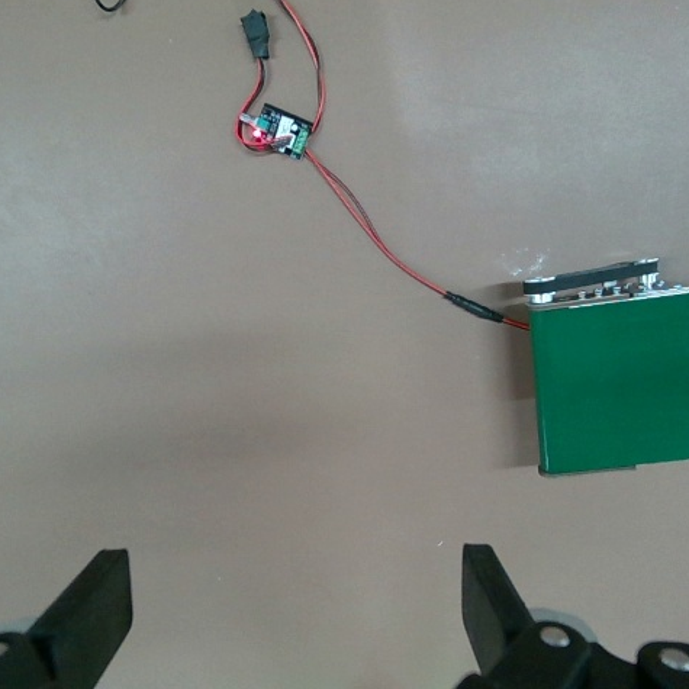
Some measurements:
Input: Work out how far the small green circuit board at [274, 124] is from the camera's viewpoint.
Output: The small green circuit board at [274, 124] sits about 51.6cm away.
